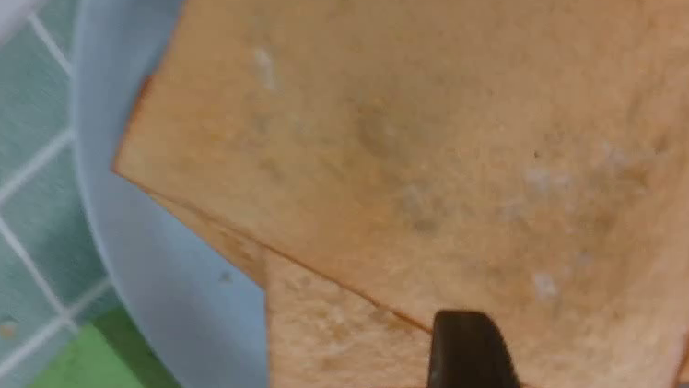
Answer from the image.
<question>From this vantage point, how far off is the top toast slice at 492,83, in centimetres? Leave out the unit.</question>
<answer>14.5</answer>
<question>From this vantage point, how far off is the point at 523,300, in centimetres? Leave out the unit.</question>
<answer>15.0</answer>
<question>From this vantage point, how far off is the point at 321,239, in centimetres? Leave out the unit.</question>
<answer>15.9</answer>
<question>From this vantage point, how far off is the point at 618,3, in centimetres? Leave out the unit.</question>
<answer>13.7</answer>
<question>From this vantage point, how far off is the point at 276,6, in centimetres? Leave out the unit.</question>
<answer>15.1</answer>
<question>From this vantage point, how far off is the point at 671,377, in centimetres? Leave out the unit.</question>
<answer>14.5</answer>
